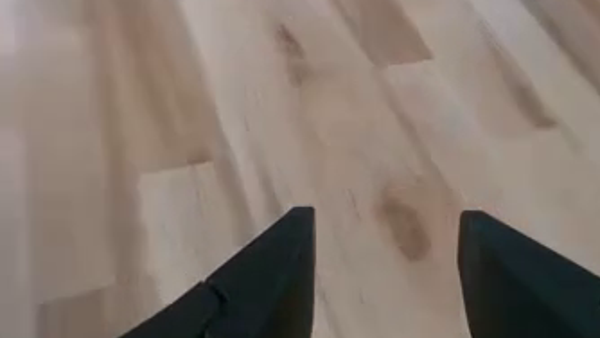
Tell me the distance from the viewpoint to the spot at (x=243, y=265). Round it.
~8 cm.
From the spot at (x=491, y=114), how far is the spot at (x=243, y=265)? Round it.
~26 cm.
Order the spot at (x=342, y=17) and the spot at (x=390, y=256) by distance to the camera: which is closest?
The spot at (x=390, y=256).
the camera and the spot at (x=229, y=306) less than 20 cm apart? Reply YES or NO.
YES.
As seen in the photo, which lies farther from the camera: the spot at (x=491, y=114) or the spot at (x=588, y=275)?
The spot at (x=491, y=114).
